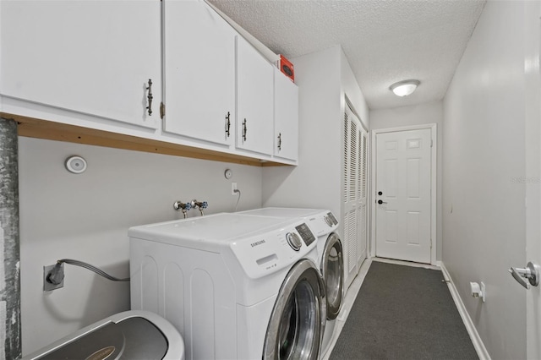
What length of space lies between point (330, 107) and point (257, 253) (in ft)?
5.36

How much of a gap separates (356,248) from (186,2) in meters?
2.81

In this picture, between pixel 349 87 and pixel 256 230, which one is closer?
pixel 256 230

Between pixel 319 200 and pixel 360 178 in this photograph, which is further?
pixel 360 178

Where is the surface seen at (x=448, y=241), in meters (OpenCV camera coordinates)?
(2.28, 0.78, 3.07)

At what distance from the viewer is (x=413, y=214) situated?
3725 millimetres

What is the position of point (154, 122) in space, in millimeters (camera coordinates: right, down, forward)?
(-501, -246, 1034)

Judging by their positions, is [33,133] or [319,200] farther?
[319,200]

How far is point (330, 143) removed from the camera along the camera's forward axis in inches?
83.6

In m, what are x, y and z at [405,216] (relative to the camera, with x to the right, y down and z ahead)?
(2.13, 0.58, 3.78)

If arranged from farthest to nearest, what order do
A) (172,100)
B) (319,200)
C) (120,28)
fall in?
(319,200)
(172,100)
(120,28)

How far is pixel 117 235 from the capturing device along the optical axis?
1.24 meters

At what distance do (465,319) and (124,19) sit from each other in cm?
313

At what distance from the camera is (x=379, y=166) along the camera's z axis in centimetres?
395

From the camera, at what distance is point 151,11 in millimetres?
1009

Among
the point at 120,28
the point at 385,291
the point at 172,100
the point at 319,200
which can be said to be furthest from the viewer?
the point at 385,291

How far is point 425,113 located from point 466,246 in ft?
7.47

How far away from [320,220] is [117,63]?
55.2 inches

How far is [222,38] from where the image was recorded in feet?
4.57

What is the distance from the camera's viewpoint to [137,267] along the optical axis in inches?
43.9

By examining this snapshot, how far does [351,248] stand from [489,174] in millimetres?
1424

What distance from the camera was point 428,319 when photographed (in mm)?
2150

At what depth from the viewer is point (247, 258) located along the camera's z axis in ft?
2.80
